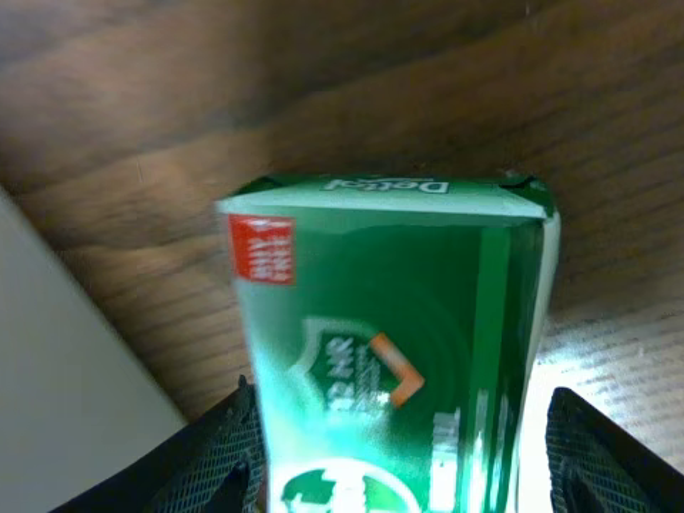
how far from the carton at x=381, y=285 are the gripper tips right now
That's about 0.039 metres.
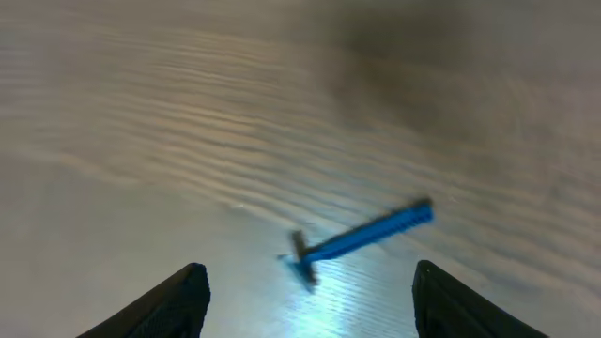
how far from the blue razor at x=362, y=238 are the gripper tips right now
That's about 0.144 metres.
